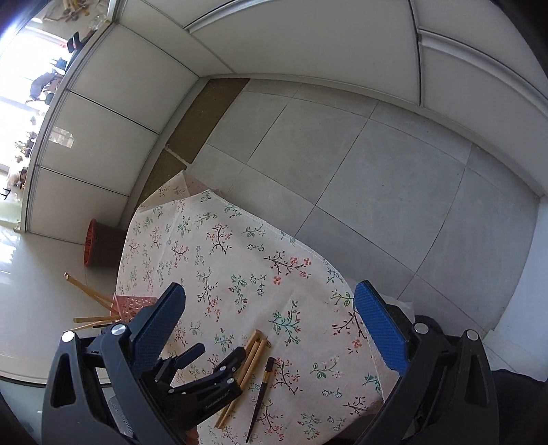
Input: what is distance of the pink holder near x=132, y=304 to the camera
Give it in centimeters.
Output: It's about 32.3 centimeters away.
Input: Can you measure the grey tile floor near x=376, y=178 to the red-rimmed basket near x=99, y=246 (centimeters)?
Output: approx 117.3 centimeters
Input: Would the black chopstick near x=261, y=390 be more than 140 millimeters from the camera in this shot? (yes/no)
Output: yes
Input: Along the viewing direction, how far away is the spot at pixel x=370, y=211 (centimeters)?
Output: Approximately 45.2 centimeters.
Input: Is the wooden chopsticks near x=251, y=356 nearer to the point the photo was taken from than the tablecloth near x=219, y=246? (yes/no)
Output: yes
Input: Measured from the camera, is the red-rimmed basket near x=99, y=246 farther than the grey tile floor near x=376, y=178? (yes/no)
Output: yes
